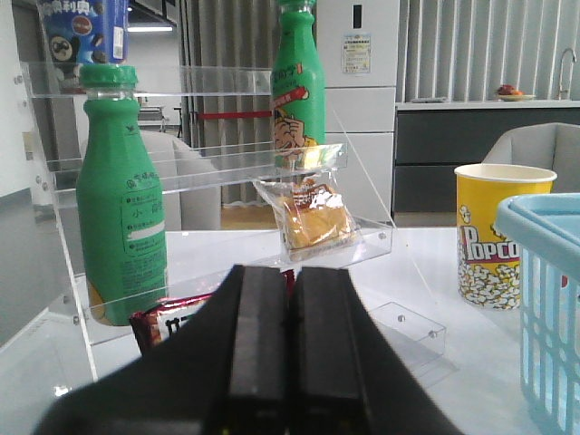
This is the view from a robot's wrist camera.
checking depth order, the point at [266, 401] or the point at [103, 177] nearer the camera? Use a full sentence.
Comparing the point at [266, 401] and the point at [103, 177], the smaller distance from the camera belongs to the point at [266, 401].
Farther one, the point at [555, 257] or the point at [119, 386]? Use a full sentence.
Between the point at [119, 386] and the point at [555, 257], the one that lies farther from the camera is the point at [555, 257].
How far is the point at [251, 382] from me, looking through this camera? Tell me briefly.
The depth of the point at [251, 382] is 0.073 metres.
